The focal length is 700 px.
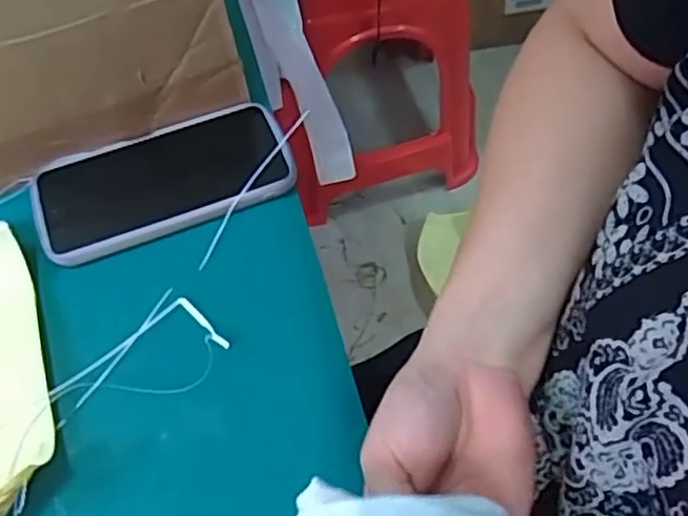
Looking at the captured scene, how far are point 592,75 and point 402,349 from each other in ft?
0.994

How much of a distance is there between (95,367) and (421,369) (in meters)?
0.202

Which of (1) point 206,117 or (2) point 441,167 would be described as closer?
(1) point 206,117

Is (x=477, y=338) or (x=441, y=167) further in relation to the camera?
(x=441, y=167)

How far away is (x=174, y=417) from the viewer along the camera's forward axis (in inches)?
15.77

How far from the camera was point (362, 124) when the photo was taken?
1549 mm

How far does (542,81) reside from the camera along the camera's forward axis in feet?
1.215

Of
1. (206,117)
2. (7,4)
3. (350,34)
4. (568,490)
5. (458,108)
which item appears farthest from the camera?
(458,108)

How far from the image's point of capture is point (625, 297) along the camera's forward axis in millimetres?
265

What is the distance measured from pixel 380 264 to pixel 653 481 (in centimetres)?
103.5

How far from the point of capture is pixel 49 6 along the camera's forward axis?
409 millimetres

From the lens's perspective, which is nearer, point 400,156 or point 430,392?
point 430,392

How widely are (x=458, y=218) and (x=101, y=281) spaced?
0.950 m

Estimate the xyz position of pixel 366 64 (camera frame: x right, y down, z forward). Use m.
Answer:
(0.047, -0.406, 1.459)

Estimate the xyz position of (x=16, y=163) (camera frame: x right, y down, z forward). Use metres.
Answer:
(-0.225, -0.065, 0.482)

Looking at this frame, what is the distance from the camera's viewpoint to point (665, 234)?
0.249 metres

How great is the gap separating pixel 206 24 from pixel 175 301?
183mm

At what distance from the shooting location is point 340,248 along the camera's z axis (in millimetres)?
1312

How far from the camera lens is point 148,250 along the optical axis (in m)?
0.461

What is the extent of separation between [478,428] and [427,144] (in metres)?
0.983

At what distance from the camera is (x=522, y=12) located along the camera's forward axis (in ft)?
4.844

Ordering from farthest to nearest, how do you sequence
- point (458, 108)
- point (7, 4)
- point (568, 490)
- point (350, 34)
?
point (458, 108) > point (350, 34) > point (7, 4) > point (568, 490)

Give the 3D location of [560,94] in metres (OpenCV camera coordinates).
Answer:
(0.114, -0.086, 0.366)
